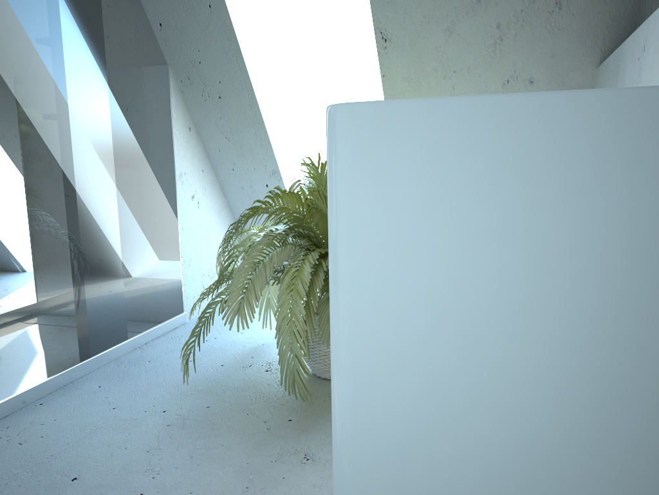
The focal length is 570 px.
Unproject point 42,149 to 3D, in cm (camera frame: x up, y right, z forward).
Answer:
(37, -108, 215)

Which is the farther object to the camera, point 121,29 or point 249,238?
point 121,29

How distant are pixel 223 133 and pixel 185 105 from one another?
246mm

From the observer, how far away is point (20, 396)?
207 centimetres

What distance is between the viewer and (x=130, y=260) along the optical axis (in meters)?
2.66

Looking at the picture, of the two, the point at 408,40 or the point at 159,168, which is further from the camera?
the point at 159,168

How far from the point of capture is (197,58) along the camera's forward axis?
2.85 meters

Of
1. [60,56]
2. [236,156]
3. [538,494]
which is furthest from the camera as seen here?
[236,156]

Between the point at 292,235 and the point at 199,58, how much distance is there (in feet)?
4.10

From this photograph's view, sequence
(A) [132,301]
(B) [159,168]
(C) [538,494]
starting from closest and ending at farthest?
(C) [538,494] → (A) [132,301] → (B) [159,168]

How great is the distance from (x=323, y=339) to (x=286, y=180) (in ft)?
5.07

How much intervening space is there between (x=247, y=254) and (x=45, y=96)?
99 cm

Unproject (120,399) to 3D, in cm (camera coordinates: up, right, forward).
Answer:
(-57, -78, 214)

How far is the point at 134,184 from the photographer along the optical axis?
267 cm

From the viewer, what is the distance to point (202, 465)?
1.66 meters

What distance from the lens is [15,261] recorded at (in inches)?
80.3

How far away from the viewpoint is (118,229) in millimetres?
2575

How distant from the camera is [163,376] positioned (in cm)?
236

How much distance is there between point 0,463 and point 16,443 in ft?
0.42

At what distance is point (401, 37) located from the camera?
2530 mm

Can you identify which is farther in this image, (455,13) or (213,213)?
(213,213)

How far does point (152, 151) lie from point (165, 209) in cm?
30

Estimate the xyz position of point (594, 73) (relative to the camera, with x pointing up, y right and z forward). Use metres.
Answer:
(0.74, 1.14, 2.45)
